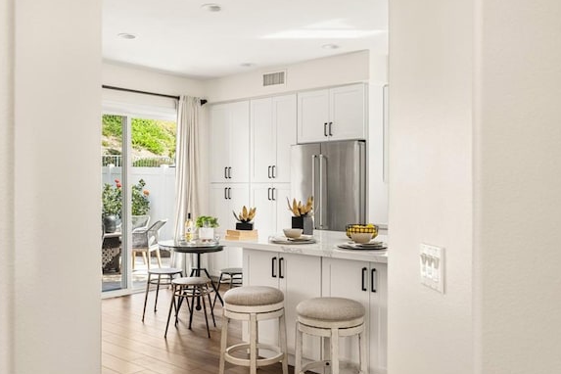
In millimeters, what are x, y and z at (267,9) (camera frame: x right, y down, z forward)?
(-106, -1465, 4293)

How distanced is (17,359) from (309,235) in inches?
114

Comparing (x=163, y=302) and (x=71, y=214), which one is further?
(x=163, y=302)

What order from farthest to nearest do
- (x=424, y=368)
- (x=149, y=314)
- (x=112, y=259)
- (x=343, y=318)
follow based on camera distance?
(x=112, y=259) → (x=149, y=314) → (x=343, y=318) → (x=424, y=368)

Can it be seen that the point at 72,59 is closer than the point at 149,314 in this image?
Yes

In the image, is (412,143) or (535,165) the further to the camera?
(412,143)

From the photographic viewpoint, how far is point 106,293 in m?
6.11

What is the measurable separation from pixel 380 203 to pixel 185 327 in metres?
2.50

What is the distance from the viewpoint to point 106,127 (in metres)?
6.27

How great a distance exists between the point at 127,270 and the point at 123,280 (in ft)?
0.43

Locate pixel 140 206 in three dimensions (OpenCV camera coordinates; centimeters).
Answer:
(-178, 24, 658)

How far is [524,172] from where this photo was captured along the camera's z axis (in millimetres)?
1214

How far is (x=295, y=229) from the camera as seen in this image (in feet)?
12.3

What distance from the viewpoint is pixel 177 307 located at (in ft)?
16.0

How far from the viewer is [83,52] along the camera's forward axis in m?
1.35

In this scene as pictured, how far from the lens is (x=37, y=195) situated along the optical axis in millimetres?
1244

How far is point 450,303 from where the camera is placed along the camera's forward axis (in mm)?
1328

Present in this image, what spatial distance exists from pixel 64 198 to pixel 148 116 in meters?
5.56

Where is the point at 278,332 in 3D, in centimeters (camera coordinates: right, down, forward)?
(-1, 103, 370)

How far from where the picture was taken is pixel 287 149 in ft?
20.8

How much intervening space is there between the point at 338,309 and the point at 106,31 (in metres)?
3.51

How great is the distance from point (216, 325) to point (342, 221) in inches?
70.3

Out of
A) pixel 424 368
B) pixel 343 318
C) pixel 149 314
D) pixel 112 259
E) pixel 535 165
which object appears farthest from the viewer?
pixel 112 259
